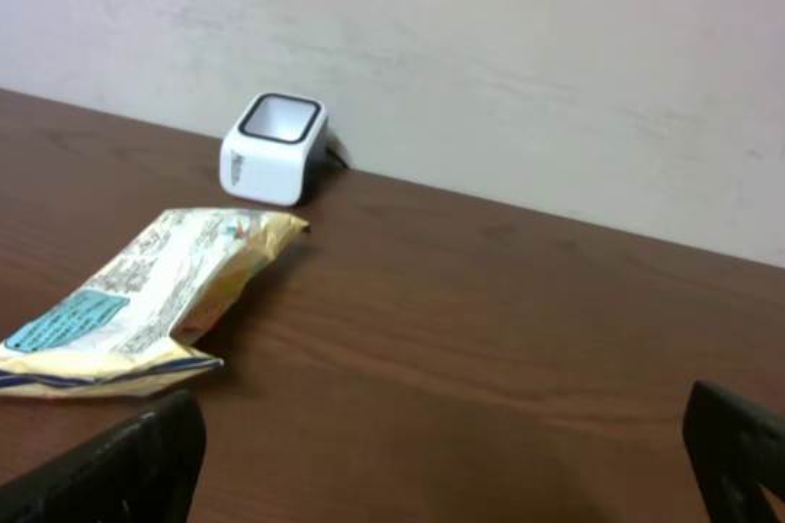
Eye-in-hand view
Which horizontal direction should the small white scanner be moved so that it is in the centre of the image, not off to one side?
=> right
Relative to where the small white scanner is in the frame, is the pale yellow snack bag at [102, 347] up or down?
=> down
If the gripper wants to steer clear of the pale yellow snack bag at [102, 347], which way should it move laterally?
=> right
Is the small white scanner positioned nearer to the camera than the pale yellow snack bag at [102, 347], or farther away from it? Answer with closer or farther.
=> farther
